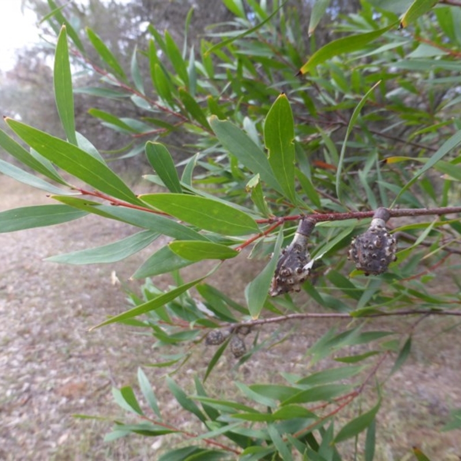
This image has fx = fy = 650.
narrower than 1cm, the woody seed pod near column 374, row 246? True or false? False
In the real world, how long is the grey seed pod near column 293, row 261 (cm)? 4.0cm
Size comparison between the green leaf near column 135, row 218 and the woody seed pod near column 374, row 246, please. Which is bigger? The green leaf
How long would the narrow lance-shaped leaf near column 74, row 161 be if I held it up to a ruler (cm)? 7.2cm
